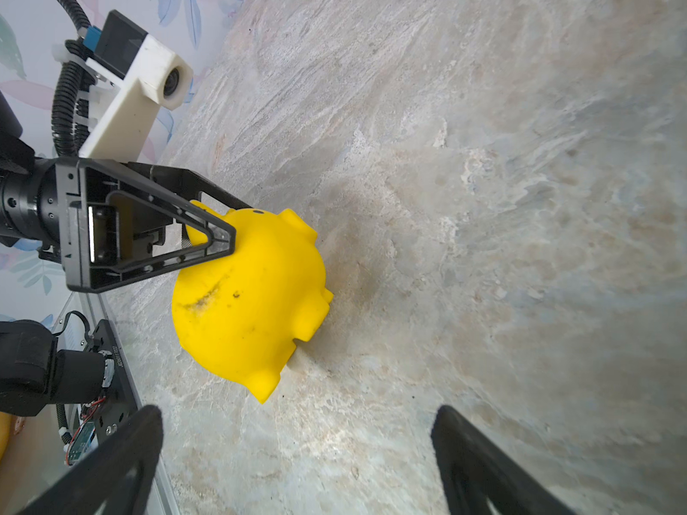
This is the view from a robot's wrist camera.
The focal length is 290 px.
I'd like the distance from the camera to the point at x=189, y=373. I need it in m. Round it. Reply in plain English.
Measured from the camera, the point at x=189, y=373 is 0.29 m away.

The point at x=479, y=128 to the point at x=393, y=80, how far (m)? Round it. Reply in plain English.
In the real scene, the point at x=479, y=128 and the point at x=393, y=80 are separated by 0.10 m, point to point.

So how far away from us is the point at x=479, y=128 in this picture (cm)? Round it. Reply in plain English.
The point at x=479, y=128 has a depth from the camera of 23 cm.

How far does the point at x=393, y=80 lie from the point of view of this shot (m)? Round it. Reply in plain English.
Measured from the camera, the point at x=393, y=80 is 0.29 m away.

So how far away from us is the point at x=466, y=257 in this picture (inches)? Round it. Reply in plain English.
The point at x=466, y=257 has a depth from the camera of 8 in.

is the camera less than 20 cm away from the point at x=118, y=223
yes

